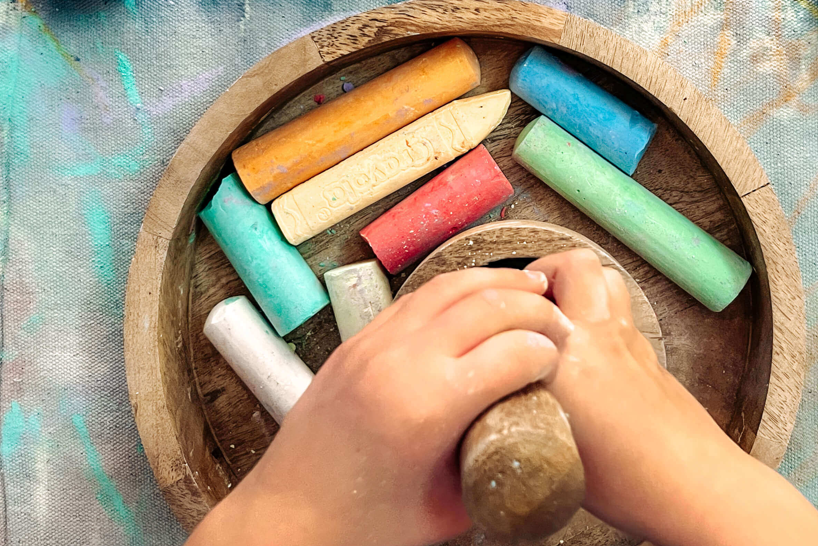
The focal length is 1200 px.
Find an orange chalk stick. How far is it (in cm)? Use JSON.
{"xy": [354, 120], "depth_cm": 46.0}
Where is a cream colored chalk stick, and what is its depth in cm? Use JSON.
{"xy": [389, 165], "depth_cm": 46.0}
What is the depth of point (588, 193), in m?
0.46
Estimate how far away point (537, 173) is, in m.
0.46
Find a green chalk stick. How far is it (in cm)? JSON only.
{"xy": [633, 214], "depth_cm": 45.5}
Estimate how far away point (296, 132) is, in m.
0.46
